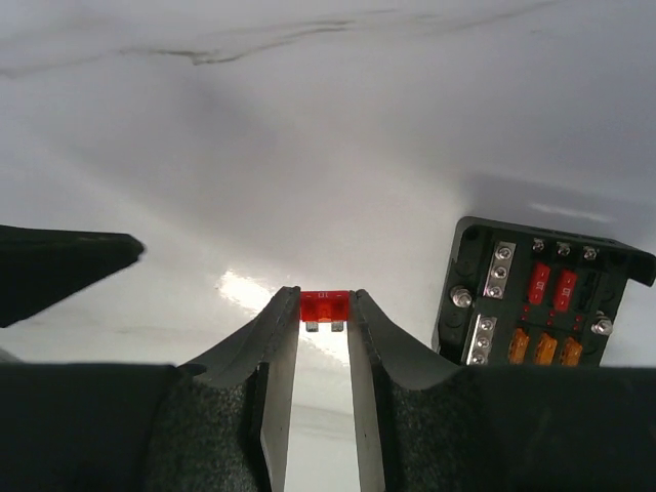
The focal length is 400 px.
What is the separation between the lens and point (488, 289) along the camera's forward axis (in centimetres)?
20.5

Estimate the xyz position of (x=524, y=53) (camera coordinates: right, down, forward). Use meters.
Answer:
(0.098, -0.099, 0.201)

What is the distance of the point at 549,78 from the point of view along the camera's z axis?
0.201m

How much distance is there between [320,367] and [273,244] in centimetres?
8.6

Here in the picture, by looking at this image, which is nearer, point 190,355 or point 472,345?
point 472,345

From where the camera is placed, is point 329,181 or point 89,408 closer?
point 89,408

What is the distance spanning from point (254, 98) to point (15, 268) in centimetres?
14.7

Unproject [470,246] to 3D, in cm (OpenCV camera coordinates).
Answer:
(7.1, -0.1, 20.3)

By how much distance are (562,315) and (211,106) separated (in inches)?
8.91

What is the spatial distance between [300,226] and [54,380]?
21.5 centimetres

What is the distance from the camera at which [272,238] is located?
251 millimetres

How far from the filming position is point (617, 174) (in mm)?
205

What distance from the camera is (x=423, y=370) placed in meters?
0.074

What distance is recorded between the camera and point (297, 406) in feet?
0.896

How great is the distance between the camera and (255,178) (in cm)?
24.5

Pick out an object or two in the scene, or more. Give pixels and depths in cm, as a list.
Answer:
- small red blade fuse (325,310): 14.7 cm

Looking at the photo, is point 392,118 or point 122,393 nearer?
point 122,393

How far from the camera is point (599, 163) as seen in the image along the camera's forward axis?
0.673 feet
